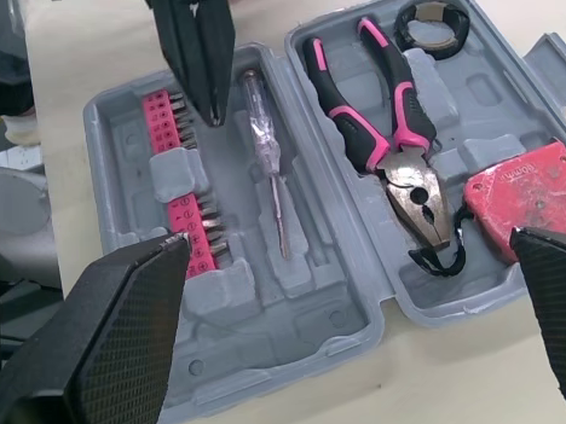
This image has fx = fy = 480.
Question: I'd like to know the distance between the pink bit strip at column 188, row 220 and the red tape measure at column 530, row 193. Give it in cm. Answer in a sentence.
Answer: A string stretched from the pink bit strip at column 188, row 220 to the red tape measure at column 530, row 193 would measure 16.8 centimeters.

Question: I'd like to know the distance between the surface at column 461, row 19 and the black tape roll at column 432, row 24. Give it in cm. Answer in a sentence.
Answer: A string stretched from the surface at column 461, row 19 to the black tape roll at column 432, row 24 would measure 1.9 centimeters.

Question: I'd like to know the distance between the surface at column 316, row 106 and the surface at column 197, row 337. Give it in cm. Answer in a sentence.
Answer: A string stretched from the surface at column 316, row 106 to the surface at column 197, row 337 would measure 13.6 centimeters.

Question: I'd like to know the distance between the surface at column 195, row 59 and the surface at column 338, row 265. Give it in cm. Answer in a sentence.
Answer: A string stretched from the surface at column 195, row 59 to the surface at column 338, row 265 would measure 11.4 centimeters.

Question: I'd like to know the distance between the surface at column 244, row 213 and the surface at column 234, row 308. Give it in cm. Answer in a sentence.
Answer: A string stretched from the surface at column 244, row 213 to the surface at column 234, row 308 would measure 5.1 centimeters.

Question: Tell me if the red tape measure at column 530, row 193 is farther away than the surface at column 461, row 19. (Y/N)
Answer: N.

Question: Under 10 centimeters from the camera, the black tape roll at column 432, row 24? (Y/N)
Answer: N.

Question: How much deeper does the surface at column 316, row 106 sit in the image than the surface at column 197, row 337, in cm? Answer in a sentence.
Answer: From the viewpoint, the surface at column 316, row 106 is farther than the surface at column 197, row 337 by approximately 3.9 centimeters.

